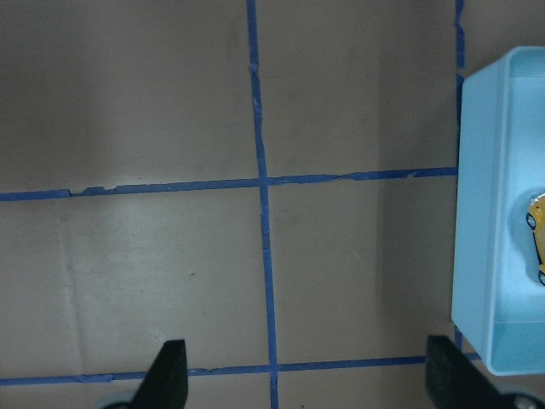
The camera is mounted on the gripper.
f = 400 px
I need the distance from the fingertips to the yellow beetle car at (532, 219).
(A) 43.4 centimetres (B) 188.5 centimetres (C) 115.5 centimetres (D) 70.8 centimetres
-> A
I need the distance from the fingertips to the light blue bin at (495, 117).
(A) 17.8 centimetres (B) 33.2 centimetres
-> B
